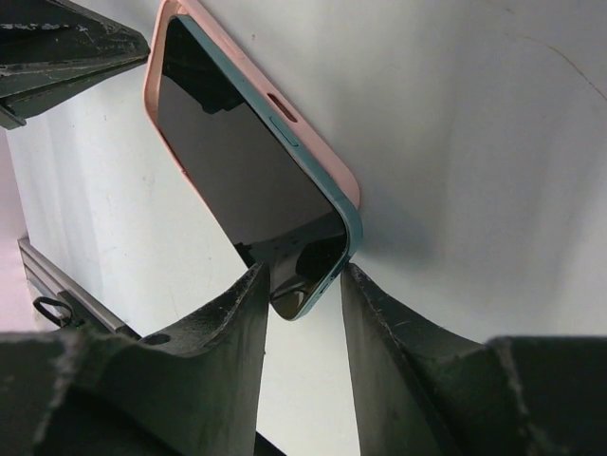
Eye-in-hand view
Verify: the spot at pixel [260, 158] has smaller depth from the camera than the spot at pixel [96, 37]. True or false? True.
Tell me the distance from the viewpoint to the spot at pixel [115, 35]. 7.9 in.
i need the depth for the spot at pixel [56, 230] 18.2 in.
